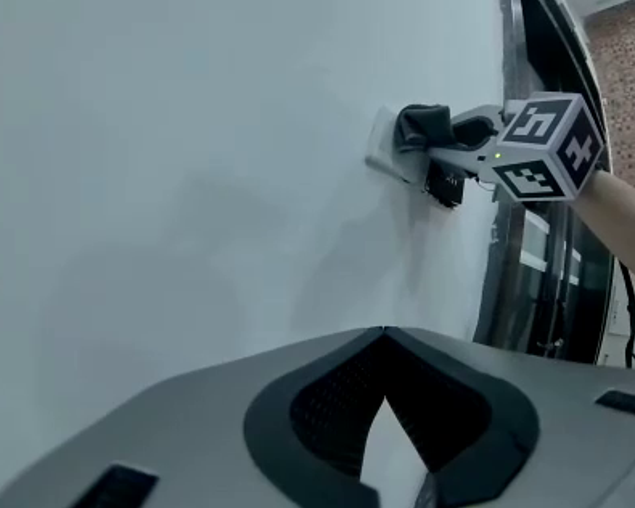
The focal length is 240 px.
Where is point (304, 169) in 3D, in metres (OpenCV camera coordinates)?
(-0.017, -0.092, 0.263)

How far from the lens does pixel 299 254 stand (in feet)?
0.91

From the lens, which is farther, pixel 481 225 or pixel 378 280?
pixel 481 225

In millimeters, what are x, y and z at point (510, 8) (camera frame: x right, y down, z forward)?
(540, -727, 331)

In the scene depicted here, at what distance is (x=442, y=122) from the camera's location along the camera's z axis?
23.4cm

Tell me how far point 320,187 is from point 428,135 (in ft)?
0.50

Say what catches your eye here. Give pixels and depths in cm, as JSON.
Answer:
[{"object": "cloth", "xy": [425, 126], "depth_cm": 24.8}]

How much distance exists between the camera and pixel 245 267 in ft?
0.85

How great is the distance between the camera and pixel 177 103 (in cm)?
20.9

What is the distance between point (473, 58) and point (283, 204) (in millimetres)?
503

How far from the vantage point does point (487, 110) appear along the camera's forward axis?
20.3 cm

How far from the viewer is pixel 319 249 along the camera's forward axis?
283 mm

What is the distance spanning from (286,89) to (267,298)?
230 mm

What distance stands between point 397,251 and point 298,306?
0.483ft

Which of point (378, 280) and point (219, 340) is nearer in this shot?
point (219, 340)

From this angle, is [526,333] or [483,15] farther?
[526,333]

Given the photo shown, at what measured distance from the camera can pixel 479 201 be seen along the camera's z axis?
1.217ft

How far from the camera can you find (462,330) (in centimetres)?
38.8
